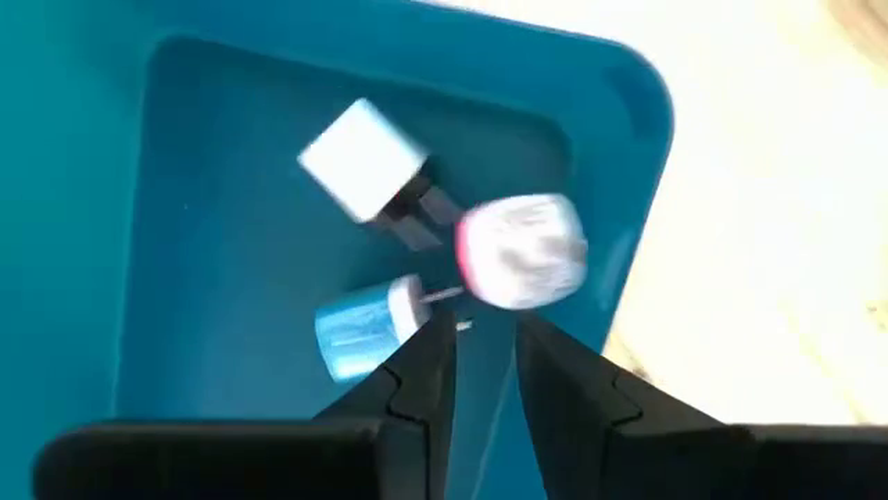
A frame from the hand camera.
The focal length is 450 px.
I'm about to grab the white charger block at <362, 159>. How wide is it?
2.9 cm.
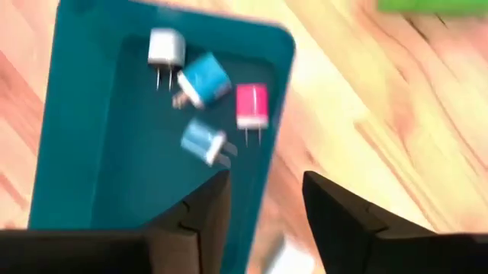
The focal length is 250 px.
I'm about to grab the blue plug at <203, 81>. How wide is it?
3.7 cm.
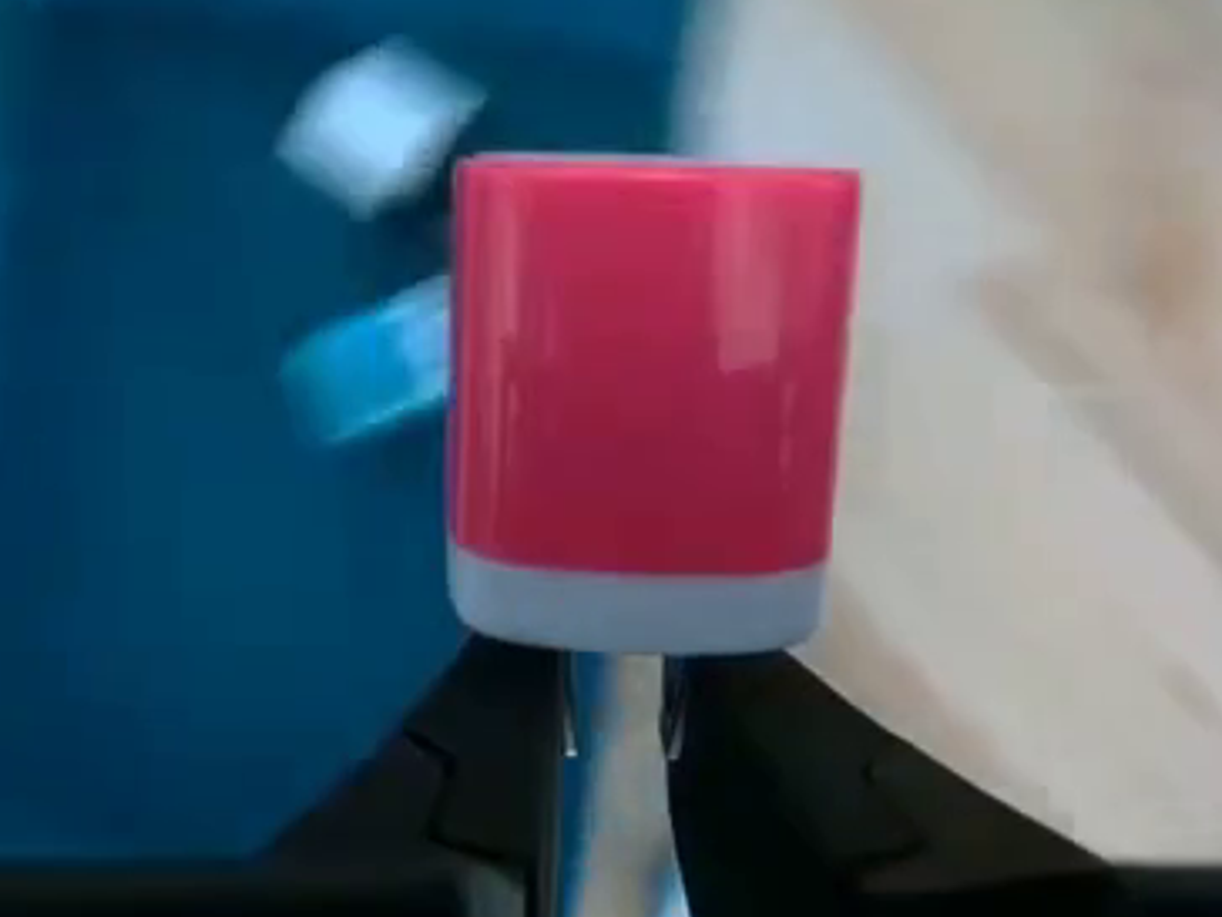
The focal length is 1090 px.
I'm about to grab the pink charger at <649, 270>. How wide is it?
2.8 cm.
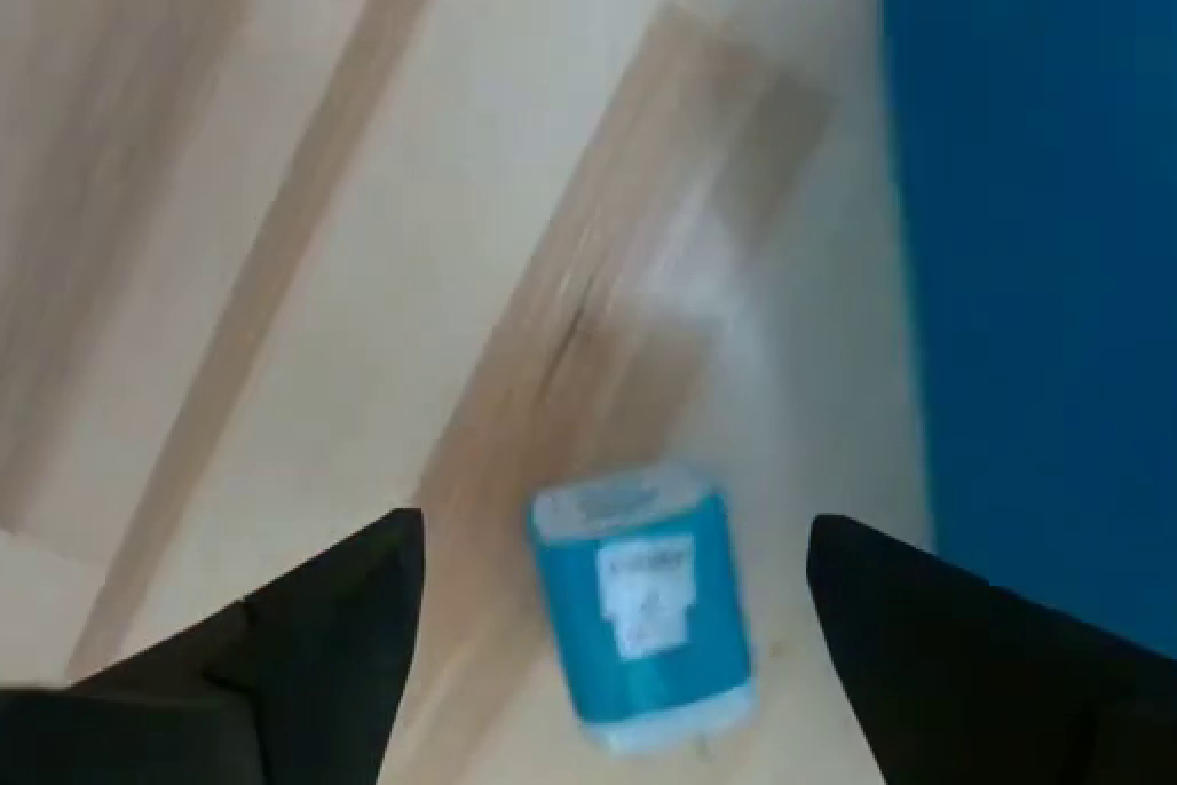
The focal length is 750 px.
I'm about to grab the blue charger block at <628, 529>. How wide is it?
3.0 cm.
